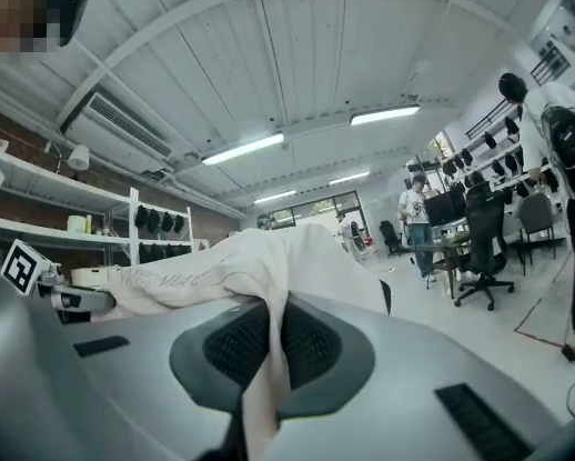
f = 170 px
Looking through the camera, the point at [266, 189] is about 14 feet away.
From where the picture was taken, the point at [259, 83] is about 5 feet away.
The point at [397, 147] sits 12 feet from the camera.
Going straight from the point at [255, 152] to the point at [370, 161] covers 10 feet.
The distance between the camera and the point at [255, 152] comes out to 9 feet.
